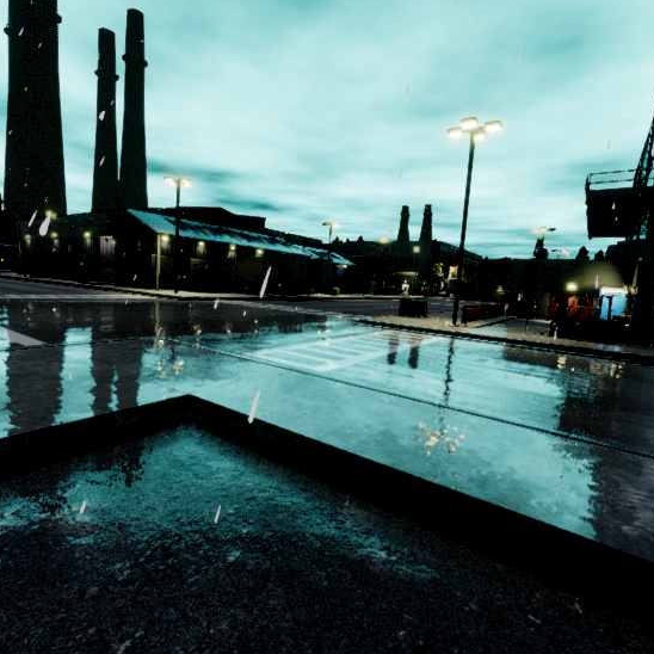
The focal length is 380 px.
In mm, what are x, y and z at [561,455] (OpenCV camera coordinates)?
(2864, 1569, 4788)

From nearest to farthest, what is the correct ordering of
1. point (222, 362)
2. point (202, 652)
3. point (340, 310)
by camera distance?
point (202, 652) → point (222, 362) → point (340, 310)

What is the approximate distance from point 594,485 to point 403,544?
7.09 ft

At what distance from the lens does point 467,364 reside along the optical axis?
11537 mm

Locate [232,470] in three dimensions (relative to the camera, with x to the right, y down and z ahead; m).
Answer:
(-1.18, 1.77, 4.71)

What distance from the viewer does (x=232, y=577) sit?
10.1 ft

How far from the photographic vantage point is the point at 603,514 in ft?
11.6

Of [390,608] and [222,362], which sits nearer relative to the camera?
[390,608]

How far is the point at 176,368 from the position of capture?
762cm

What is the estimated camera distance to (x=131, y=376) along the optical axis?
22.3 ft

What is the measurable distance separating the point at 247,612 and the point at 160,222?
136ft

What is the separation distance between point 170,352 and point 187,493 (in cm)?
549

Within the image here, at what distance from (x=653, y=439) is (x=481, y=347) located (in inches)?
350

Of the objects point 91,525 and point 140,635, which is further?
point 91,525

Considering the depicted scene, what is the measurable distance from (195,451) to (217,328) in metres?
10.7

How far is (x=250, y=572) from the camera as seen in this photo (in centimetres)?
313

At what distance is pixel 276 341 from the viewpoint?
13.2 metres

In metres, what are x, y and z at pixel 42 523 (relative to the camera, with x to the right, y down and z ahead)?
(-2.64, 1.82, 3.50)

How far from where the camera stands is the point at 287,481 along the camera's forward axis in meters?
4.56

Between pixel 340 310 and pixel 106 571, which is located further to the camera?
pixel 340 310

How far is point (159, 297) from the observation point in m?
30.2

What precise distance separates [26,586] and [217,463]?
2.22m

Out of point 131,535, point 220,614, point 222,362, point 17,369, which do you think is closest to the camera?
point 220,614
